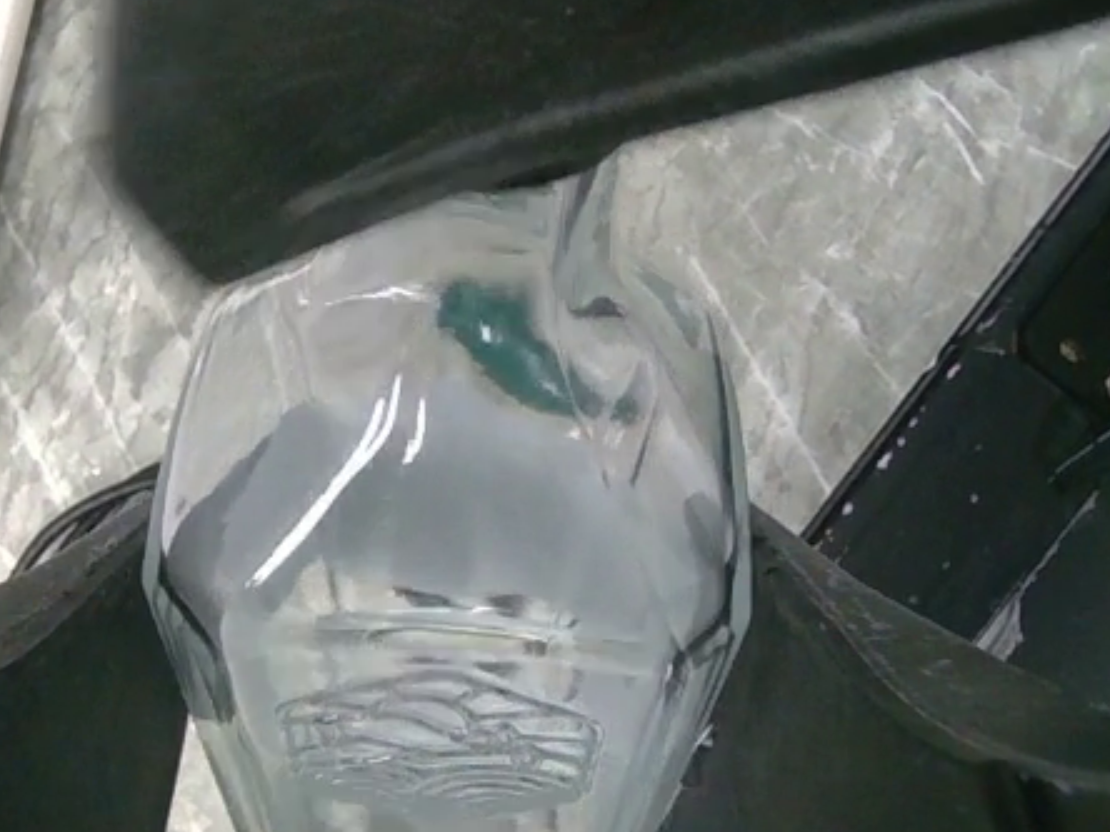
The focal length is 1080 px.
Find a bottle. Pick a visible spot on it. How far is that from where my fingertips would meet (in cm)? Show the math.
Where the fingertips would meet: at (465, 513), depth: about 14.9 cm
Bottle: at (448, 560), depth: about 11.4 cm
Ahead = object depth - fingertip depth = 11.4 - 14.9 = -3.5 cm
Right of the fingertips: about 0.0 cm
Down from the fingertips: about 0.1 cm
Straight-line distance = sqrt(ahead^2 + right^2 + down^2) = sqrt((-3.5)^2 + 0.0^2 + 0.1^2) = 3.5 cm
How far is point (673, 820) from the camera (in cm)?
35.9
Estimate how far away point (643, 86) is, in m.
0.06
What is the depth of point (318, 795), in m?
0.13
